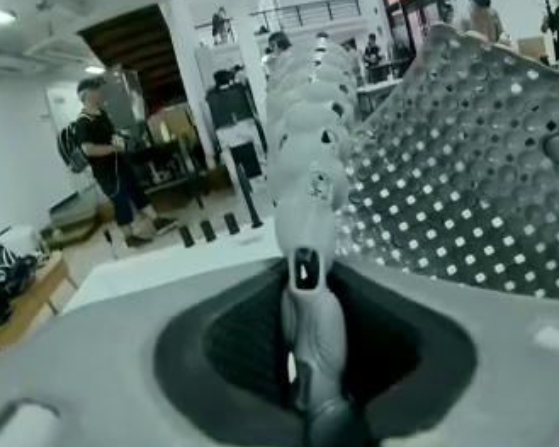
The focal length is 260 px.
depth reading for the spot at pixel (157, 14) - 2.60 metres
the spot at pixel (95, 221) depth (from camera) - 3.30 metres
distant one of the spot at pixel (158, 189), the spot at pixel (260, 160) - the spot at pixel (158, 189)
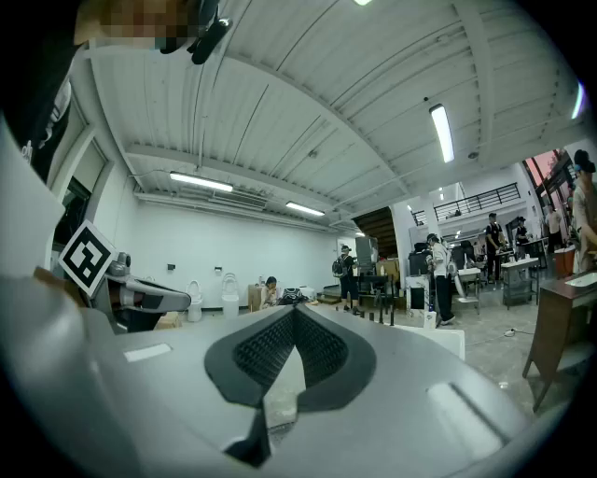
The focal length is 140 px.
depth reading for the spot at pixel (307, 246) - 4.73 metres
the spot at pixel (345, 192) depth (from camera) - 3.24 metres
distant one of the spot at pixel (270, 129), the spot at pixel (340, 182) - the spot at pixel (340, 182)
